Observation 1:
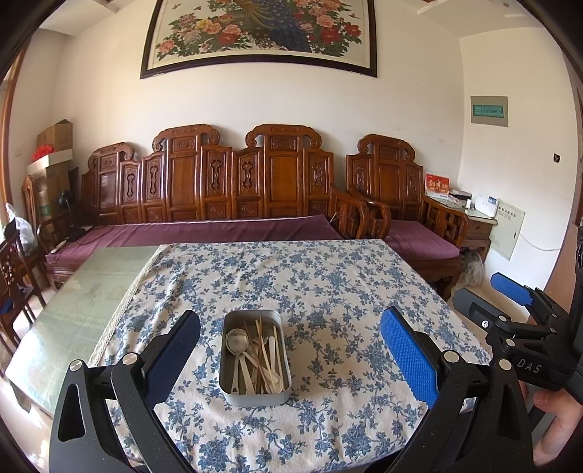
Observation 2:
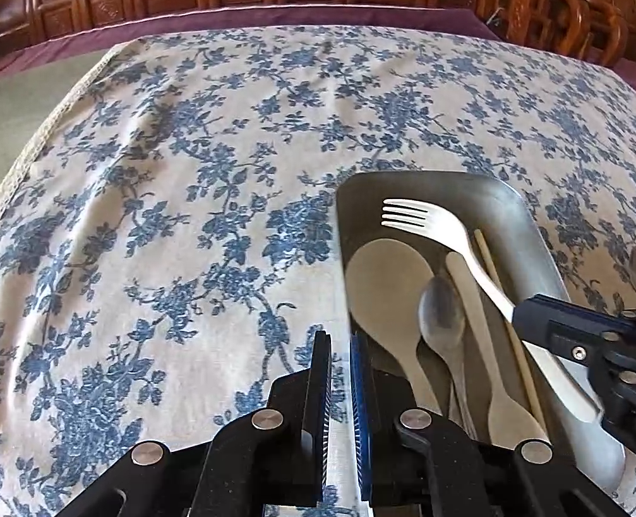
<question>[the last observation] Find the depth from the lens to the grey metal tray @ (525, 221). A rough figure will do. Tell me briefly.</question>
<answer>Depth: 0.2 meters.</answer>
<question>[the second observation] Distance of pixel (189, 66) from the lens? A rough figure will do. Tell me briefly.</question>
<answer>That's 0.5 meters.</answer>
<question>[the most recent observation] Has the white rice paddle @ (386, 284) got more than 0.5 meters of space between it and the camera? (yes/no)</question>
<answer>No</answer>
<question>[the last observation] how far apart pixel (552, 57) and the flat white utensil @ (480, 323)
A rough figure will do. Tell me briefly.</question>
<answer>Estimated: 0.6 meters.</answer>
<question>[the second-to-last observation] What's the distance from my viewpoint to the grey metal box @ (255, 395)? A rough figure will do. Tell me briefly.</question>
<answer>It's 0.3 meters away.</answer>
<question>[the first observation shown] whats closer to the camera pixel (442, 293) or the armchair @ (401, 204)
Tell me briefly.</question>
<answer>Pixel (442, 293) is the nearer one.</answer>
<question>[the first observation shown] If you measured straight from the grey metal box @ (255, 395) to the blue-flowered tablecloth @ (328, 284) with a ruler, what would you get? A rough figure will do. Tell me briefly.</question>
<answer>About 0.4 meters.</answer>
